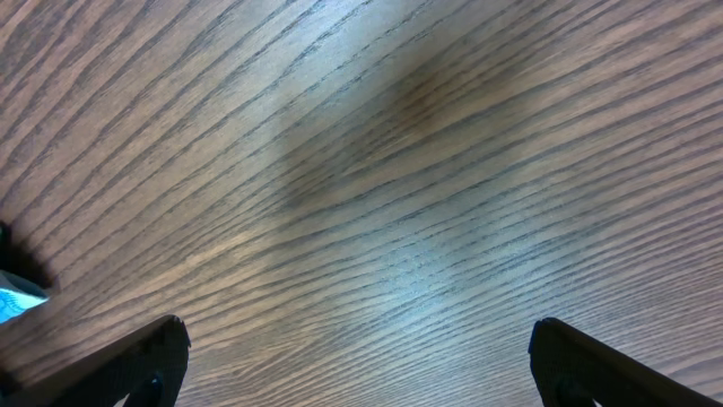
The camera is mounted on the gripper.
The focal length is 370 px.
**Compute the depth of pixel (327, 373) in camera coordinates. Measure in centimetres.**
It's about 20.8 cm away.

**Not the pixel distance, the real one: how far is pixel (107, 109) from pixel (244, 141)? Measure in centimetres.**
Around 6.2 cm, point to point.

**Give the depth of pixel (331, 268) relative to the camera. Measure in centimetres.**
Roughly 18.0 cm.

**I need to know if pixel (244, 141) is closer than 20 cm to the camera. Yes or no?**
yes

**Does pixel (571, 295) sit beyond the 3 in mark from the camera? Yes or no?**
yes

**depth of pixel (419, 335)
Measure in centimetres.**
Close to 19.1 cm.

